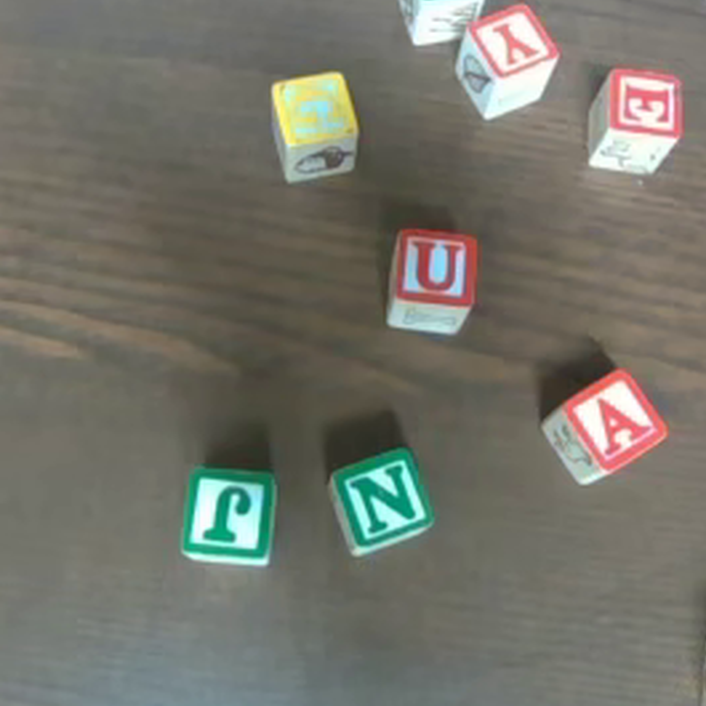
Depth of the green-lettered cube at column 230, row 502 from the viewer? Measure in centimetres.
30.2 cm
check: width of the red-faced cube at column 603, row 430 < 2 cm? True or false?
False
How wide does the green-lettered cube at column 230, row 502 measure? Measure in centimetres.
3.0 cm
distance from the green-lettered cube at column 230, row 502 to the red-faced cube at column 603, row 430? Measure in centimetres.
13.7 cm
